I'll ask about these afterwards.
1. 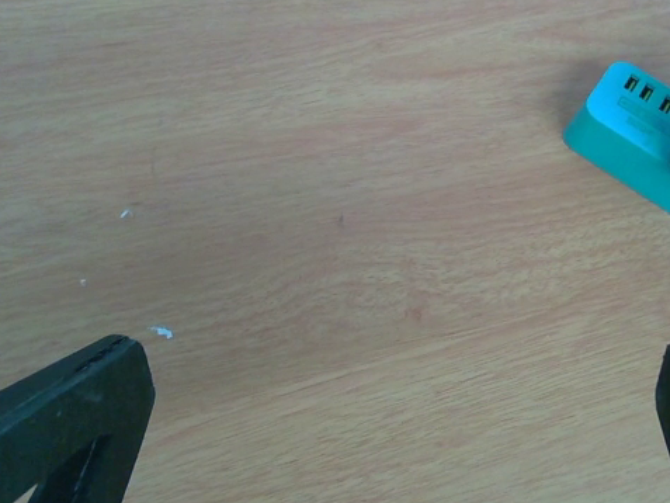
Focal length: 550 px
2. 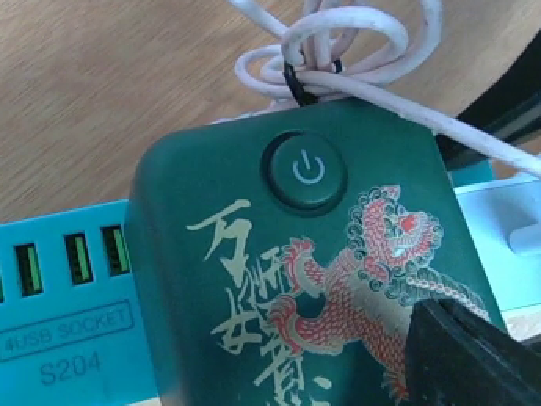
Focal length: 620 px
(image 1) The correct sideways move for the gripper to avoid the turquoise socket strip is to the left.
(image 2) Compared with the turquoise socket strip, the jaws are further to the right in the image.
